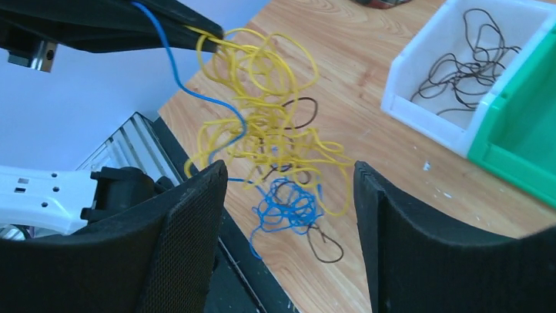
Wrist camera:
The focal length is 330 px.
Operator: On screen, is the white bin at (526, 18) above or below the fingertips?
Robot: above
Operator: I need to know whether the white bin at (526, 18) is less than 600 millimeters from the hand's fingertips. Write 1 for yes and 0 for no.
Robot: 1
